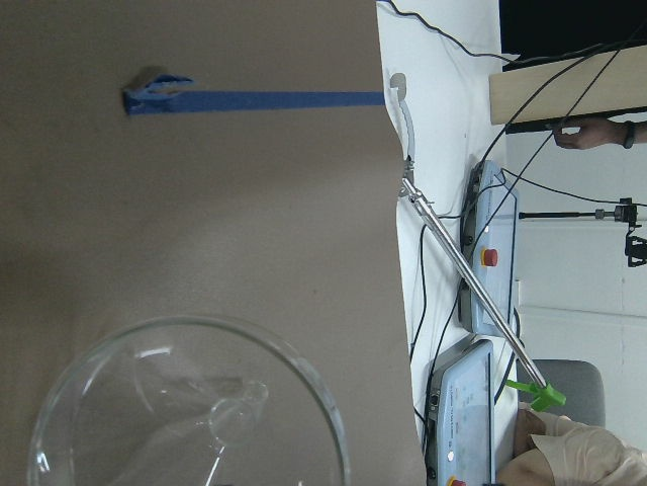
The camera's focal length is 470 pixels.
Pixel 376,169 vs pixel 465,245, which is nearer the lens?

pixel 376,169

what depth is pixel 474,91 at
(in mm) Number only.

825

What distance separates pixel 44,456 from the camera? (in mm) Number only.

175

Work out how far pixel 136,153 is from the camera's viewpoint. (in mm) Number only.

204

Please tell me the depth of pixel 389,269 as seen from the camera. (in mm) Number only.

381

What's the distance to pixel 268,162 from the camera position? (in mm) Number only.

268

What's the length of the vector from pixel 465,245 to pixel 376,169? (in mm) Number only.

468

